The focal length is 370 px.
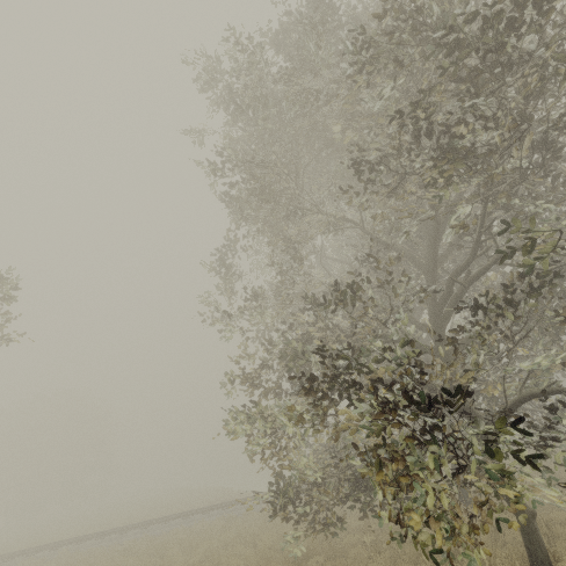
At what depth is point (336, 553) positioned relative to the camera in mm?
11032

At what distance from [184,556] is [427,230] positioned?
51.6 ft

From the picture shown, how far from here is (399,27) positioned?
614cm

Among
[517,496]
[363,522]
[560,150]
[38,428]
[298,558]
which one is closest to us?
[517,496]

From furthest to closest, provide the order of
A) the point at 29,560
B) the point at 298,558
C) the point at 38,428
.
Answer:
the point at 38,428
the point at 29,560
the point at 298,558

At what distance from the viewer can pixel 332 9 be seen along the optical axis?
9145 mm

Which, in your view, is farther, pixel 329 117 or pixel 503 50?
pixel 329 117

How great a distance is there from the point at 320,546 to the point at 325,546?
0.25 meters

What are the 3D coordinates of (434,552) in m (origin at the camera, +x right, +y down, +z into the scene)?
(1.60, 2.85, 3.86)

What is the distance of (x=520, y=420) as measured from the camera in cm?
367

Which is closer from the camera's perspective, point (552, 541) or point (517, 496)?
point (517, 496)

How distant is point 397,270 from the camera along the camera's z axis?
1284 cm

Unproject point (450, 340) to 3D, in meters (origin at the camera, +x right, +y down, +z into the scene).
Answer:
(2.80, 0.97, 6.25)

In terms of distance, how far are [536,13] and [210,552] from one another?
57.7 ft

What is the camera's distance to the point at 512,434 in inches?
148

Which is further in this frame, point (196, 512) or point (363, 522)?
point (196, 512)

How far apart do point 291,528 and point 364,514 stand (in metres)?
7.29

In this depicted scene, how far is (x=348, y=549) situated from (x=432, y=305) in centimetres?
811

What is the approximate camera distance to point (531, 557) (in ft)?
24.8

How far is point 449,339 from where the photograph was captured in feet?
20.5
